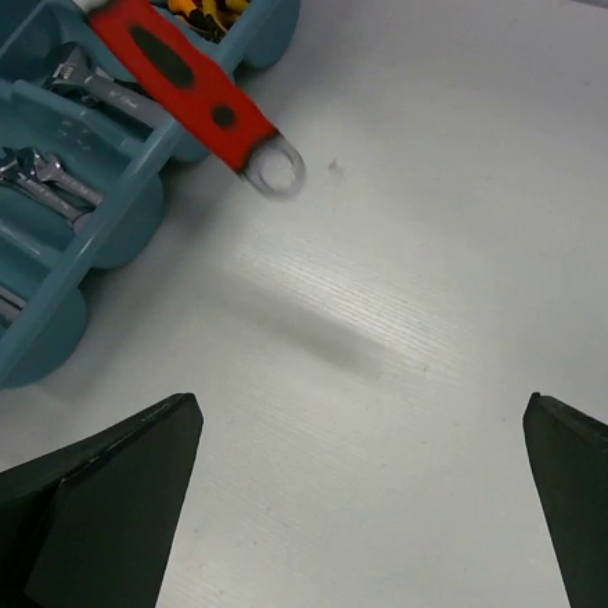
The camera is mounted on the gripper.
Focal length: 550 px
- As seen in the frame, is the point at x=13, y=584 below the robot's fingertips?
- Yes.
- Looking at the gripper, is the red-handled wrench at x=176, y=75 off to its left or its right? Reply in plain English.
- Left!
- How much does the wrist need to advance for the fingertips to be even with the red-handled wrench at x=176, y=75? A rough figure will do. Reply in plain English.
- 20 cm or so.
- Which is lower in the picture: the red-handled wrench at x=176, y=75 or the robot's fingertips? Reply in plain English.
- In the picture, the robot's fingertips appear lower than the red-handled wrench at x=176, y=75.
